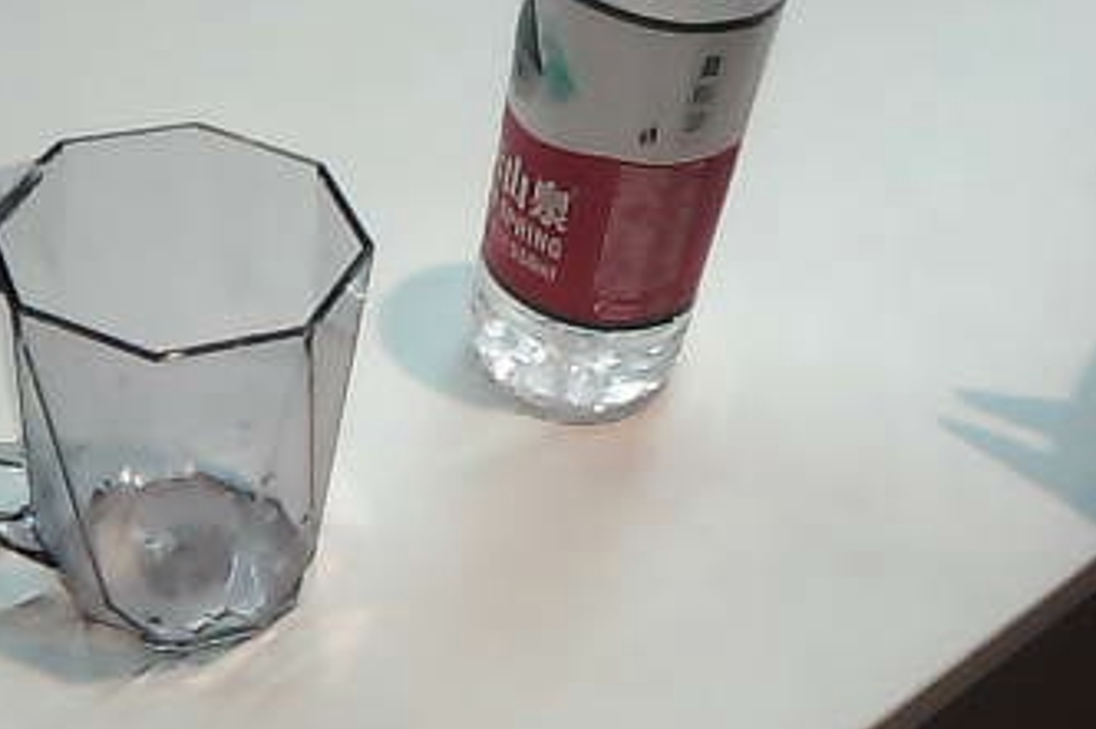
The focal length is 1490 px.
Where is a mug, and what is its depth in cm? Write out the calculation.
Position in the image: (61, 285)
Opposite edges: (53, 565), (138, 131)
Apparent span = sqrt((138 - 53)^2 + (565 - 131)^2) = 442 px
Actual span: about 10.2 cm
Distance from the camera = focal length * actual span / apparent span = 1490 * 10.2 / 442 = 34.4 cm
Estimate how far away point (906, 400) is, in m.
0.46
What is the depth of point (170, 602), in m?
0.35
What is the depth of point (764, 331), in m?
0.47
